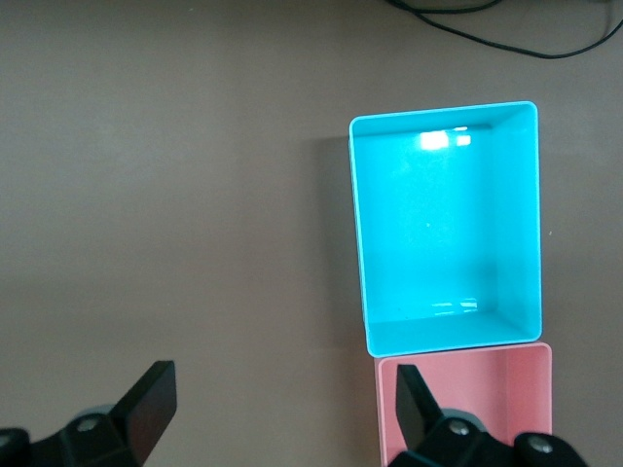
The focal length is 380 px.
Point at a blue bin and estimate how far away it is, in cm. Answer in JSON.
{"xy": [446, 177], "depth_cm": 58.9}
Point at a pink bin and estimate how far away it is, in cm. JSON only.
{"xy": [500, 384], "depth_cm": 61.9}
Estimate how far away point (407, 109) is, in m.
0.58
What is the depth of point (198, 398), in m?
0.62
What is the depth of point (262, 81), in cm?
57.1
